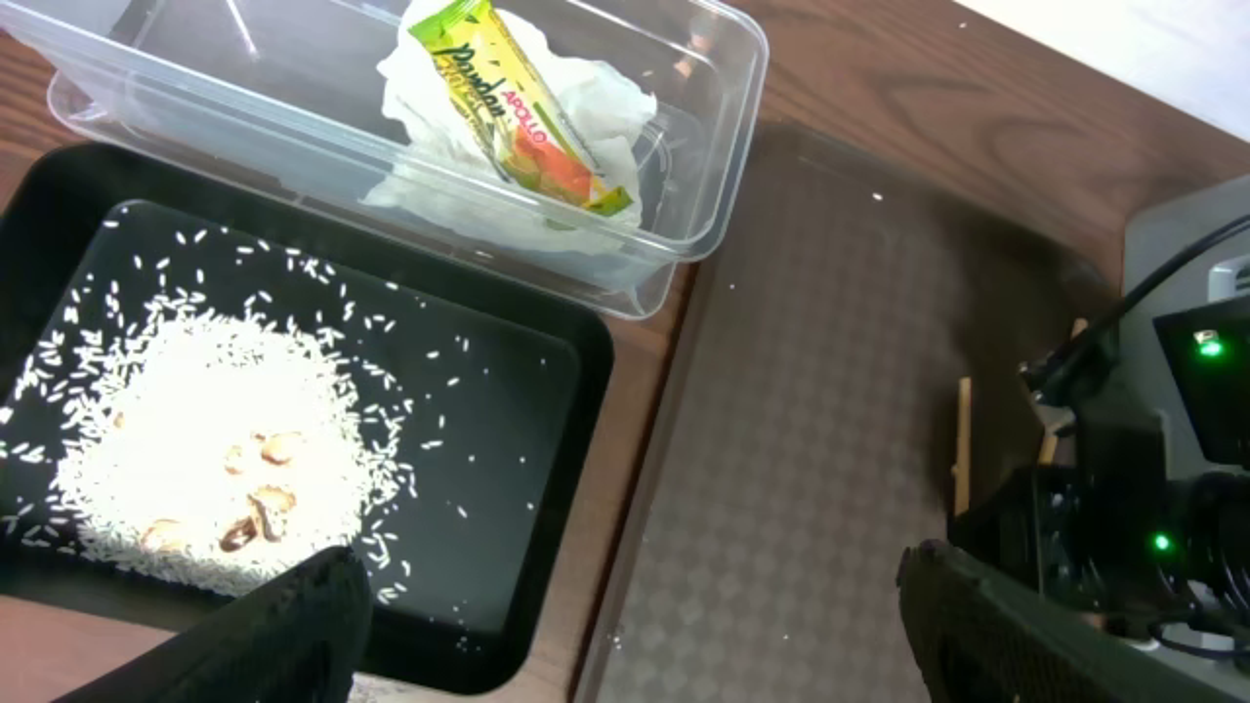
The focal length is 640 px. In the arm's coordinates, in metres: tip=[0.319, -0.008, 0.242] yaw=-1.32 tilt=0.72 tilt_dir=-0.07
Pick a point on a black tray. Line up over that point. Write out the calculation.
Black tray: at (454, 631)
Where the gripper would land: (499, 517)
Gap right in the picture: about -0.019 m
Gap up in the picture: about -0.055 m
Picture right, in the arm's axes = (cos(yaw), sin(yaw)) = (cos(-1.32), sin(-1.32)) = (0.248, -0.969)
Picture up, in the arm's axes = (-sin(yaw), cos(yaw)) = (0.969, 0.248)
Move = gap right * picture right + gap up * picture up = -0.019 * (0.248, -0.969) + (-0.055) * (0.969, 0.248) = (-0.058, 0.005) m
New position = tip + move = (0.319, -0.008) + (-0.058, 0.005) = (0.261, -0.003) m
Length of the move = sqrt((-0.058)^2 + 0.005^2) = 0.058 m
Lined up to begin with (within 0.02 m)? 0.058 >= 0.02, so no
